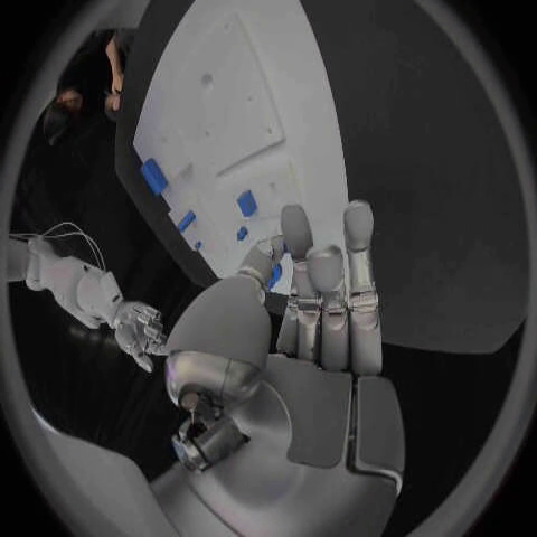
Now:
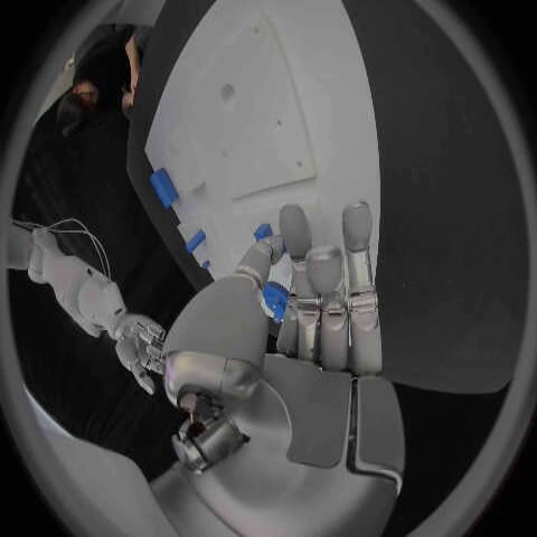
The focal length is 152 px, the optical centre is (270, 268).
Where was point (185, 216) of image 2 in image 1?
[174, 201]
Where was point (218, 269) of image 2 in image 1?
[208, 247]
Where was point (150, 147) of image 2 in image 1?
[138, 141]
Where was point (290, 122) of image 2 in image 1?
[259, 97]
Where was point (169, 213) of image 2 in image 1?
[159, 201]
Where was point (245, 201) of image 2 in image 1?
[228, 174]
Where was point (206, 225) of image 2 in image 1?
[195, 205]
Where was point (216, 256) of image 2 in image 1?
[205, 235]
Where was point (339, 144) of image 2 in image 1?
[302, 110]
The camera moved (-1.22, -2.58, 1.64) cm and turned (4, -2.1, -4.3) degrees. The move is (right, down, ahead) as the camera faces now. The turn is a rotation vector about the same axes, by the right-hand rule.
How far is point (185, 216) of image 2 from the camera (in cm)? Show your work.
In image 1: (174, 201)
Lens distortion: too large to triangulate
Estimated depth ≈ 28.9 cm
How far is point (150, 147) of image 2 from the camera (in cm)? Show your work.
In image 1: (138, 141)
Lens distortion: too large to triangulate
Estimated depth ≈ 21.4 cm
